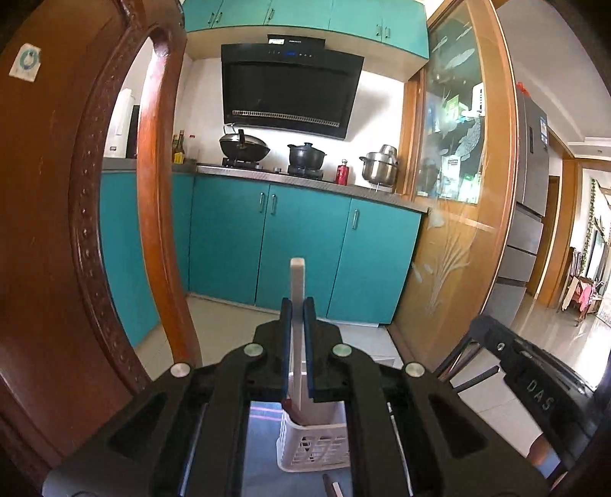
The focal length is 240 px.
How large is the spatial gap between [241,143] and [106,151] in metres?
0.776

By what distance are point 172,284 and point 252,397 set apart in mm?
214

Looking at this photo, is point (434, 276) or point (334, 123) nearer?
point (434, 276)

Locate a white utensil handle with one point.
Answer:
(297,291)

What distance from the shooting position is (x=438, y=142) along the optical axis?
107.5 centimetres

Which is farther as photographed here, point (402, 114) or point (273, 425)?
point (402, 114)

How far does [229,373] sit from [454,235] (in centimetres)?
111.7

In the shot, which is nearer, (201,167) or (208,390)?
(208,390)

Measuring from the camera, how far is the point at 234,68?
1.161m

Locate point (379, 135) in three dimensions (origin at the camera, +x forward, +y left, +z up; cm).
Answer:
(153.3, -61.9, 82.2)

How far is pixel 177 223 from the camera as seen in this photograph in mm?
1050

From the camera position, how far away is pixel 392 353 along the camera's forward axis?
3.652 feet

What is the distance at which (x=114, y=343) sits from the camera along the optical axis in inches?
5.11

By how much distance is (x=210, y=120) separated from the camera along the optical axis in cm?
147.8

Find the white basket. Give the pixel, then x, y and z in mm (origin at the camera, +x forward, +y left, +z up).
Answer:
[313,447], at (185, -20, -219)

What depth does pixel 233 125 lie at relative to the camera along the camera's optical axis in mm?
1477

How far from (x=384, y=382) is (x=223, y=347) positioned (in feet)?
3.494

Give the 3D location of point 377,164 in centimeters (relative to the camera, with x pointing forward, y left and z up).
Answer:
(143.0, -54.5, 53.9)

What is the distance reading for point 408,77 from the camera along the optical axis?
4.296ft
